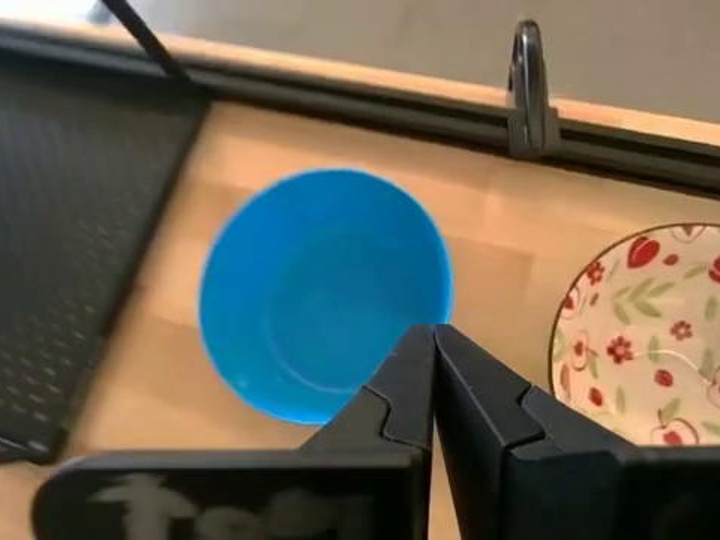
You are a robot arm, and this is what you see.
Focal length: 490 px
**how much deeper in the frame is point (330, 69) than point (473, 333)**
4.5 centimeters

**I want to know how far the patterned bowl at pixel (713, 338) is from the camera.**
21.8 centimeters

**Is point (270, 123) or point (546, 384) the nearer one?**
point (546, 384)

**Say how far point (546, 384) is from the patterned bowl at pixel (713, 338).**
8.1 centimeters

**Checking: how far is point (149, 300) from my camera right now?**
28.7 centimeters

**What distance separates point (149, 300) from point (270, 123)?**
12.6 centimeters

